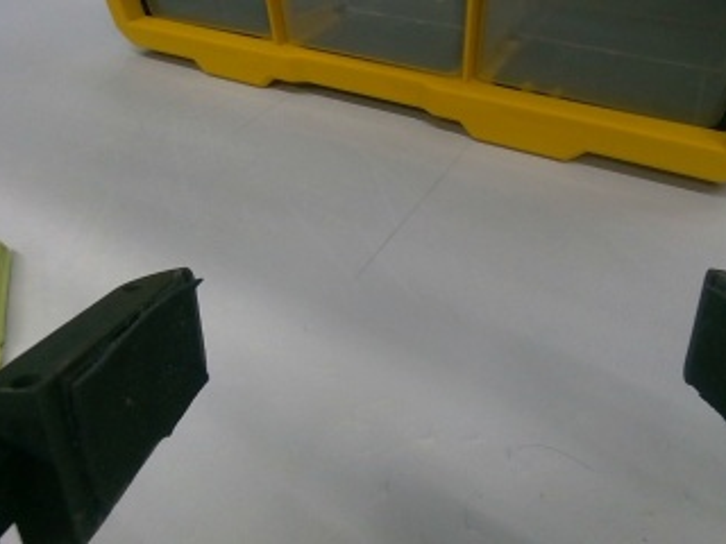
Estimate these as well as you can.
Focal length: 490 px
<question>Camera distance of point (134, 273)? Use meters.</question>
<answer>0.203 meters</answer>
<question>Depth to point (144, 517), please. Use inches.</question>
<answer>5.3 inches</answer>
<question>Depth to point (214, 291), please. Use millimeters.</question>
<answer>192 millimeters</answer>
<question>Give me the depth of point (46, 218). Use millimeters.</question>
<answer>231 millimeters</answer>
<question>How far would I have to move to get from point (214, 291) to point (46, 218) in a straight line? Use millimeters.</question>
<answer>98 millimeters</answer>
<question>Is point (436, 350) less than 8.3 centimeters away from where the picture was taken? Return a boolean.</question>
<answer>false</answer>
